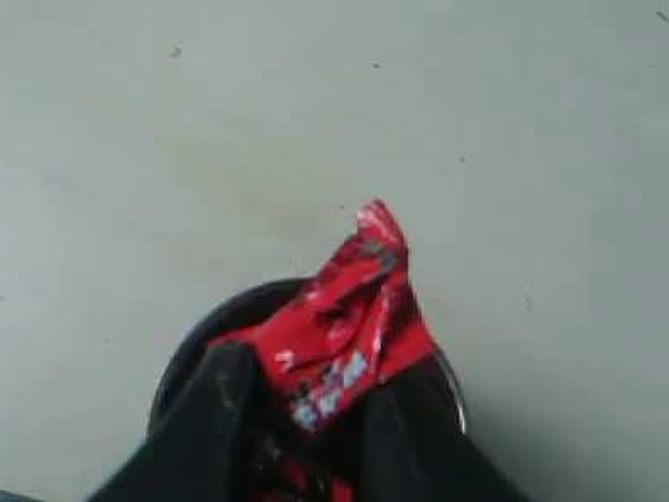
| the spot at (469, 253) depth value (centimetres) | 26.5 |
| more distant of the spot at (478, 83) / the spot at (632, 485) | spot at (478, 83) |
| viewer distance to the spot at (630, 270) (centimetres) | 26.3 |
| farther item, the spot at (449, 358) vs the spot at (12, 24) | spot at (12, 24) |
